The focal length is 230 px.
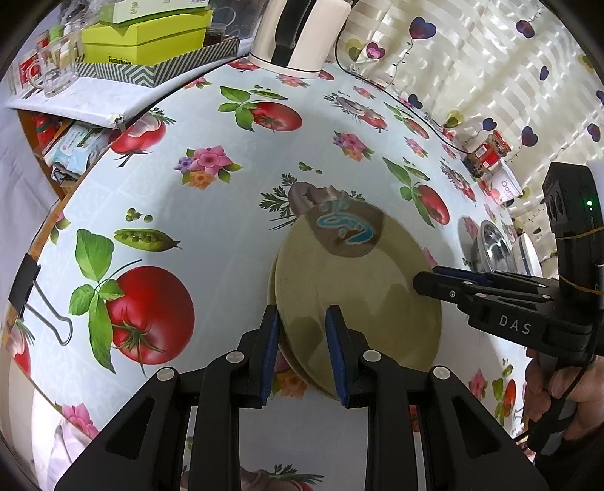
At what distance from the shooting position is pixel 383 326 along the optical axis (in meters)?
0.153

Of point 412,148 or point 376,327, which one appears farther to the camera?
point 412,148

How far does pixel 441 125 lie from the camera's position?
49.4 cm

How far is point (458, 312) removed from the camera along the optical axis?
21.9cm

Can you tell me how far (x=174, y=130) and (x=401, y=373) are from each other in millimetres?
266

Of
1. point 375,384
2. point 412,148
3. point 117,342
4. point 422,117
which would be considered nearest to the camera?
point 375,384

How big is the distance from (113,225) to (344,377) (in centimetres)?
18.5

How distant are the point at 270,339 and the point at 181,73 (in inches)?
15.16

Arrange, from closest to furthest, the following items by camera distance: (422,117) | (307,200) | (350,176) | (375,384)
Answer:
(375,384) → (307,200) → (350,176) → (422,117)

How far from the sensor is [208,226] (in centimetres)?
16.5

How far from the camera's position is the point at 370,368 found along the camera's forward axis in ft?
0.229

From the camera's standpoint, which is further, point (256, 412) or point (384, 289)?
point (384, 289)

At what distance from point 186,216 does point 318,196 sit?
0.118 m

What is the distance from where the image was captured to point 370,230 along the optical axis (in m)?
0.175

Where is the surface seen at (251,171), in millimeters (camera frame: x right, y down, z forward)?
(-44, -75, 199)

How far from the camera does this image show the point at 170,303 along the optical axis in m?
0.134

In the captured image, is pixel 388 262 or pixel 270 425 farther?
pixel 388 262

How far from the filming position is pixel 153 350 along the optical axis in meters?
0.117

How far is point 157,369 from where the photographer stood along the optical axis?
11.4cm

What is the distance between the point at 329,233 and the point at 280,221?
0.048 meters

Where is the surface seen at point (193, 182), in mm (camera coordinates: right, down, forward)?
(-90, -60, 175)

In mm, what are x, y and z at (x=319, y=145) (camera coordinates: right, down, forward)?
(22, -125, 247)

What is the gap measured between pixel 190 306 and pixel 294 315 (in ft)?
0.235
